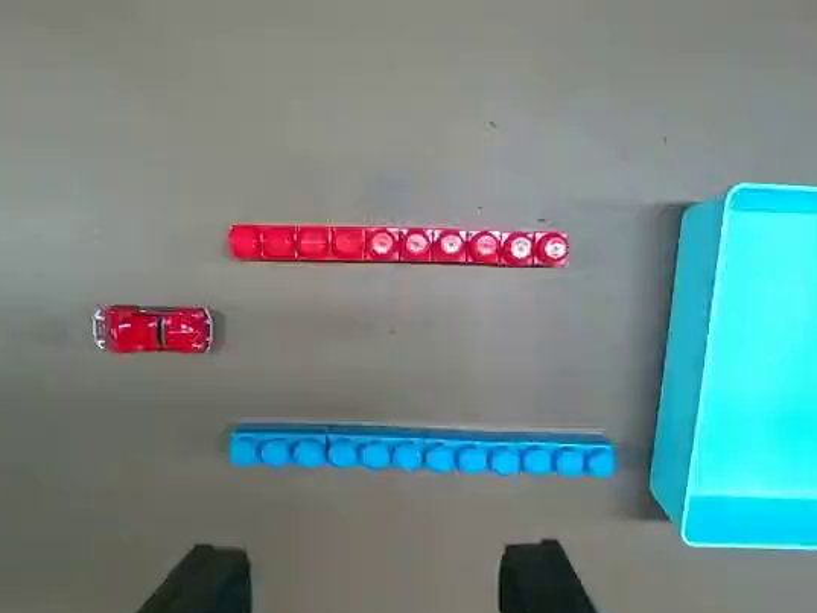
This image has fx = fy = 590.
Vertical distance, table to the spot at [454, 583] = 0.0 cm
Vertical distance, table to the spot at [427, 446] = 3.6 cm
